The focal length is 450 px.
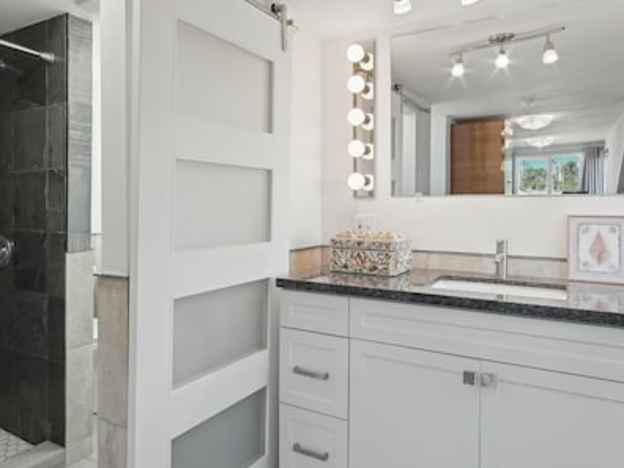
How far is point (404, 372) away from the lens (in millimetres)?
1716

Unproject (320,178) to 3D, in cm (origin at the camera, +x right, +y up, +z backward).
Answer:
(4, 31, -252)

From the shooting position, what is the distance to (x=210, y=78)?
64.4 inches

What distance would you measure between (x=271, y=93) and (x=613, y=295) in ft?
4.98

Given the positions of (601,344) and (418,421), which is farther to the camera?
(418,421)

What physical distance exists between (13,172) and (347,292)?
76.7 inches

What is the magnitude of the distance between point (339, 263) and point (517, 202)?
0.86 metres

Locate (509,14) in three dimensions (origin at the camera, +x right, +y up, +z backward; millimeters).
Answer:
(901, 1004, -2023)

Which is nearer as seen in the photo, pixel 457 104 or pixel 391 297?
pixel 391 297

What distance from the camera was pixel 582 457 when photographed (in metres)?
1.47

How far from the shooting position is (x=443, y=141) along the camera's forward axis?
2.24 meters

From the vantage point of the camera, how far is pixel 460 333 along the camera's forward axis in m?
1.61

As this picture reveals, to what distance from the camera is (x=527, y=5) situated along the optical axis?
198 cm

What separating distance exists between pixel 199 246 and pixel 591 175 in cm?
166

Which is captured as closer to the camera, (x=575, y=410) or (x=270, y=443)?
(x=575, y=410)

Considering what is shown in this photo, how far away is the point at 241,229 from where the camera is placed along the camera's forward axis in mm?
1847

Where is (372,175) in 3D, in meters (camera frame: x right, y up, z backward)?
(0.32, 0.32, -2.41)

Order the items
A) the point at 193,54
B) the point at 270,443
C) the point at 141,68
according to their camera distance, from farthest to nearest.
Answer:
the point at 270,443
the point at 193,54
the point at 141,68

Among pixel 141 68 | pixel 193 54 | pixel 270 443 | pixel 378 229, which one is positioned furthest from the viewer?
pixel 378 229

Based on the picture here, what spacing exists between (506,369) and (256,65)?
1482 mm

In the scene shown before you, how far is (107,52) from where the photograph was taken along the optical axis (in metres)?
1.39

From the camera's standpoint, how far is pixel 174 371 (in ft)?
5.24

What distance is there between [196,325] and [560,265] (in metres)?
1.56
